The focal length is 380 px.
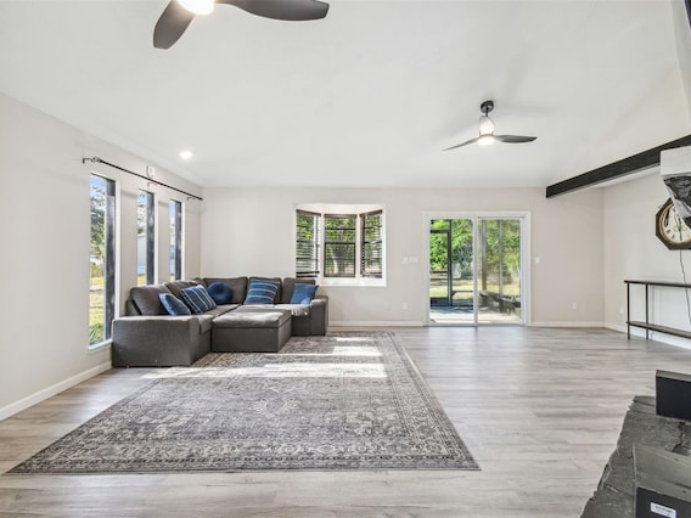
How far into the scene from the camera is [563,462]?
7.38 ft

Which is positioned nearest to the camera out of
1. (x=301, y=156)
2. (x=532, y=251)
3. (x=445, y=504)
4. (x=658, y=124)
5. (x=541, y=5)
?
(x=445, y=504)

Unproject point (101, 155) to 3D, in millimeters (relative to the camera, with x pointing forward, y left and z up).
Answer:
(4152, 2640, 1129)

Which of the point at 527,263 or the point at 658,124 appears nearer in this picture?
the point at 658,124

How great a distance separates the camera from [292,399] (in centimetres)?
327

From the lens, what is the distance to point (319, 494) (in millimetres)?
1972

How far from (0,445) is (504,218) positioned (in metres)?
7.16

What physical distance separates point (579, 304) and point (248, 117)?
21.2 ft

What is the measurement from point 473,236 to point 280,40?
4911 mm

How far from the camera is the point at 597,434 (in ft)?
8.52

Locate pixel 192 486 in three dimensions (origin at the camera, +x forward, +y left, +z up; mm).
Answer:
(2041, 815, -1221)

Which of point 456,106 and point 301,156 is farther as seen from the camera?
point 301,156

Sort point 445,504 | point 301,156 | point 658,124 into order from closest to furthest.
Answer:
1. point 445,504
2. point 658,124
3. point 301,156

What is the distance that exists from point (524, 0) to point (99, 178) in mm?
4578

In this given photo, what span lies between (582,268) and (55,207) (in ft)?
25.6

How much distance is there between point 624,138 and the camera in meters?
4.87

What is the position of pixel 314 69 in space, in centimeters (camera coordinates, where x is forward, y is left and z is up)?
(370, 30, 185)

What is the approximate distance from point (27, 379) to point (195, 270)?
3.62m

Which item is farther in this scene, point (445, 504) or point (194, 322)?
point (194, 322)

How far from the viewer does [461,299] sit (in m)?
7.01

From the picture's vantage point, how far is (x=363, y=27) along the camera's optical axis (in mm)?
3222

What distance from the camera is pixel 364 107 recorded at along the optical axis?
4426 millimetres

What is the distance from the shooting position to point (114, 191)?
14.6 feet
